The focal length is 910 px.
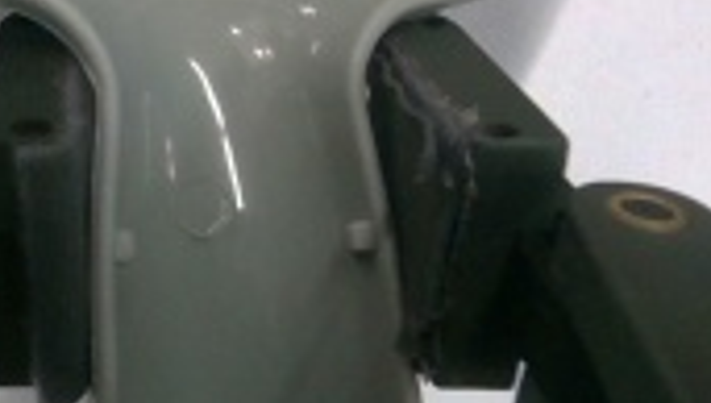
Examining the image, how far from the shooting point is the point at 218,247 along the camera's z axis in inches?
3.62

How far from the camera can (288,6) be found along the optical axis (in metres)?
0.10

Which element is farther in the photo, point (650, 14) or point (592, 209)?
point (650, 14)

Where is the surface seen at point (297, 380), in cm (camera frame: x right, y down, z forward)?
(-0.6, 1.7, 9.0)

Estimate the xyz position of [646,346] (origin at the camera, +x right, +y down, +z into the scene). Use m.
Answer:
(0.020, 0.010, 0.070)

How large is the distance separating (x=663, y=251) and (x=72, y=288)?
0.05 meters

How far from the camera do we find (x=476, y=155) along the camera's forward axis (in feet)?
0.27

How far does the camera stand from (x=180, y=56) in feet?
0.32

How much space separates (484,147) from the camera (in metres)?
0.08

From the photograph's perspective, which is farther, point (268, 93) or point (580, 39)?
point (580, 39)

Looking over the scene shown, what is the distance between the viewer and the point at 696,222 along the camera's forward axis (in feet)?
0.28

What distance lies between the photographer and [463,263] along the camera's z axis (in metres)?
0.09

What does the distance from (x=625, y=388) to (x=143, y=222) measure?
47mm

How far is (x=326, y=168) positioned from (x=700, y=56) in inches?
4.38

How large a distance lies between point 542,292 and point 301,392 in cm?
2.4

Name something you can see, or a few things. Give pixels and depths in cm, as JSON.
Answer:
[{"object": "dustpan", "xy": [247, 346], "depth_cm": 8.9}]

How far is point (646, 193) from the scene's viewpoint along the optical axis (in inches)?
3.52
